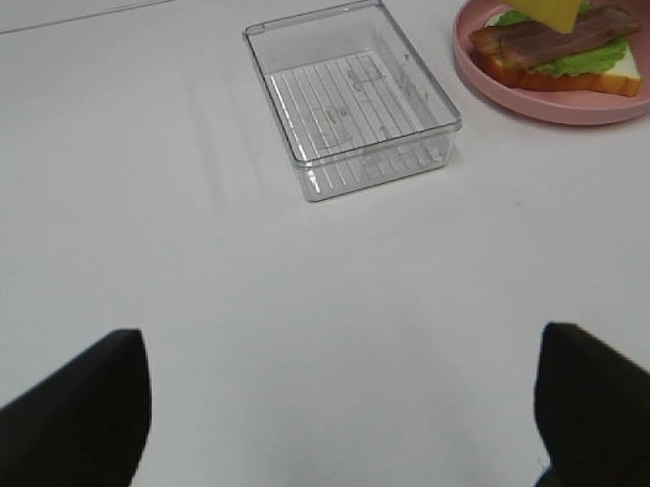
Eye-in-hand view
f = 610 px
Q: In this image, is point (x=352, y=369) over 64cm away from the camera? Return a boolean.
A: false
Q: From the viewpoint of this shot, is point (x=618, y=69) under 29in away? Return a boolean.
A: true
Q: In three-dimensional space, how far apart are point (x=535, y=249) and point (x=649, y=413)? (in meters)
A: ~0.37m
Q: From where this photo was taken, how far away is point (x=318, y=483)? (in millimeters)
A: Approximately 349mm.
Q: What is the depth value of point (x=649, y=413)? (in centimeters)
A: About 8cm.
